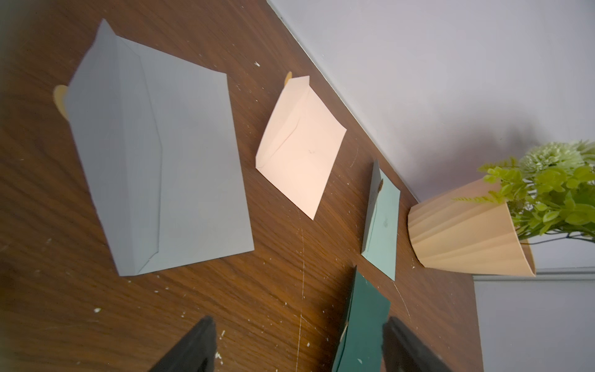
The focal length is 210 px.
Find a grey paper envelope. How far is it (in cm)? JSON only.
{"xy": [147, 104], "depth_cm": 21.0}
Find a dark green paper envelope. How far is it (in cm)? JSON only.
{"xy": [358, 355], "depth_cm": 29.7}
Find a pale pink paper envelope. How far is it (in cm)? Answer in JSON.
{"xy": [302, 137], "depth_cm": 34.3}
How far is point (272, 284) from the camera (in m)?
0.249
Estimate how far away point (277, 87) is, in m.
0.336
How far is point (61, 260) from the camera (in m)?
0.150
